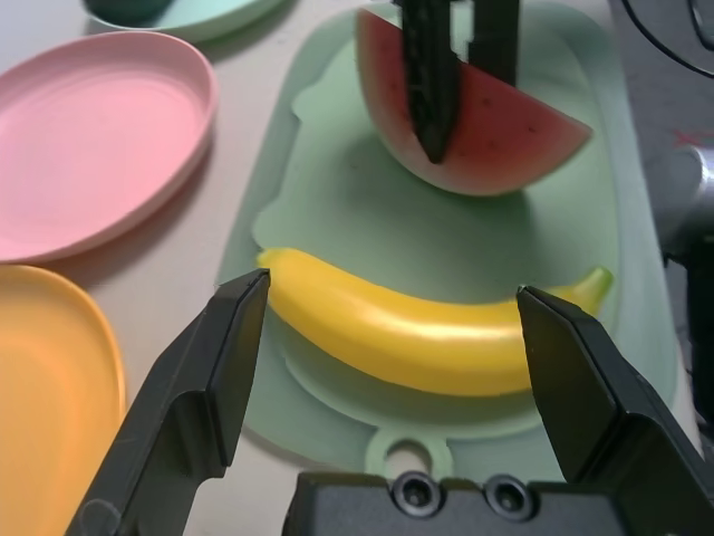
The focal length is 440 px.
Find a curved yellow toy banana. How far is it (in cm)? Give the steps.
Location: (447, 348)
Endpoints: (380, 379), (400, 294)
Apparent span = sqrt((400 - 380)^2 + (379 - 294)^2) = 87 px
Actual span ≈ 3.4 cm
Distance = focal length * actual span / apparent span = 440 * 3.4 / 87 = 17.2 cm
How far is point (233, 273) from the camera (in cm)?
23.2
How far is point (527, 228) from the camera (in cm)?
22.2
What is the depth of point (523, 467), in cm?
16.9
